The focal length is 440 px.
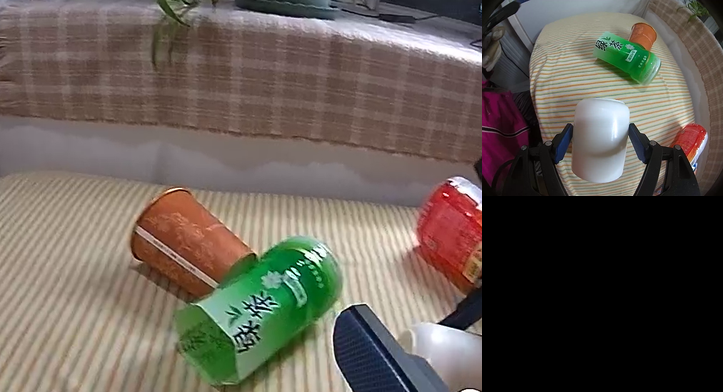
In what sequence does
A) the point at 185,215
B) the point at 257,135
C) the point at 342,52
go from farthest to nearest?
the point at 257,135
the point at 342,52
the point at 185,215

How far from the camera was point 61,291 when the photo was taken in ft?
1.049

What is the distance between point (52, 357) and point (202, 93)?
31.6 centimetres

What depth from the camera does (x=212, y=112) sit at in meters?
0.482

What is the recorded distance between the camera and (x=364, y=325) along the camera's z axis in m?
0.101

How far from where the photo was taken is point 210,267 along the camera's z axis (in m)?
0.310

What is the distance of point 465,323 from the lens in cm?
25.7

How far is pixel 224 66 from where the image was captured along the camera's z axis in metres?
0.458

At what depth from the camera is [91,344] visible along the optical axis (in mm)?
279

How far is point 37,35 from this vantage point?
16.88 inches

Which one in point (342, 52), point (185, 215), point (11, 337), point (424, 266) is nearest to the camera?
point (11, 337)

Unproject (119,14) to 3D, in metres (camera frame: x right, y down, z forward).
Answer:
(-0.124, -0.195, 0.430)

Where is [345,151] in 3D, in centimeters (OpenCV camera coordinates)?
(12.5, -5.2, 51.2)

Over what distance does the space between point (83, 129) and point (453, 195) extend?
413 mm

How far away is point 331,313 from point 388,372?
0.268 m

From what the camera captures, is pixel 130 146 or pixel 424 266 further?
pixel 130 146

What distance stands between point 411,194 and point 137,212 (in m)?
0.342

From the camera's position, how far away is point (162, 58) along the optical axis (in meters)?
0.450

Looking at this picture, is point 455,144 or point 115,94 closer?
point 115,94

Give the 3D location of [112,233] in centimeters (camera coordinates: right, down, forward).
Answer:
(-12.0, 3.5, 40.0)

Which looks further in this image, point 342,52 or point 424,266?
point 342,52

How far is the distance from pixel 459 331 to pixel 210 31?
36.5 cm
